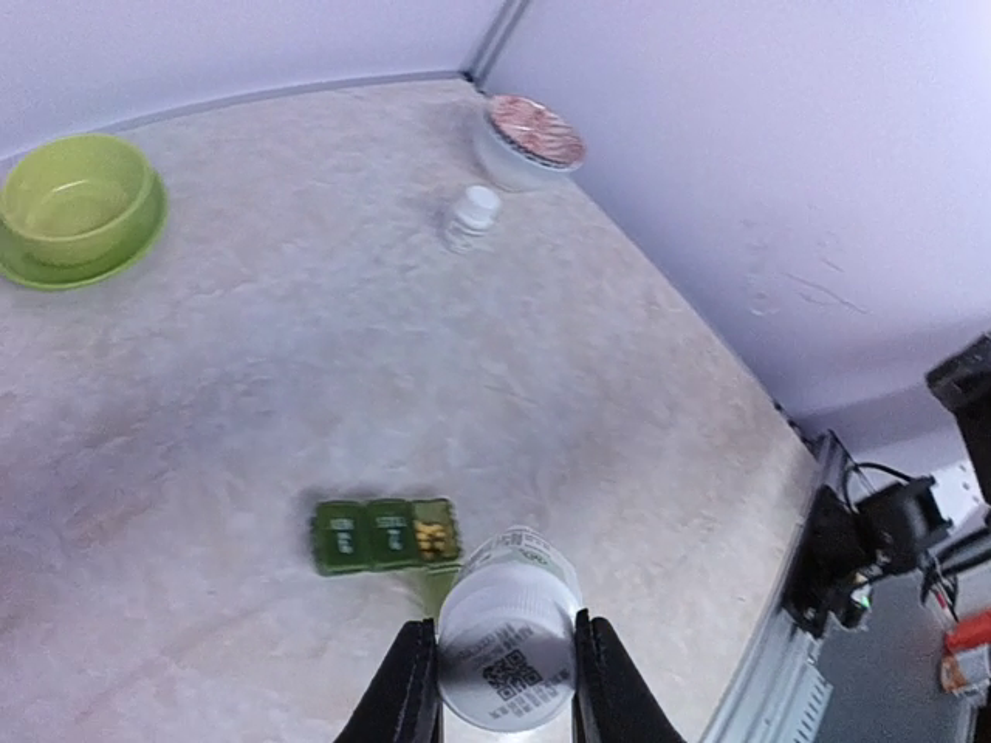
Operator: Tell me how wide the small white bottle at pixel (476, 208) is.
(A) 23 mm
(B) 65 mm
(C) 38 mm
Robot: (C)
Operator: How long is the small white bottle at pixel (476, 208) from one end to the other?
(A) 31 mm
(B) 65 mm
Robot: (B)
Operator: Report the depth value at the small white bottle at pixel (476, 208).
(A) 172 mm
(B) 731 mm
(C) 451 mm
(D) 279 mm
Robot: (C)
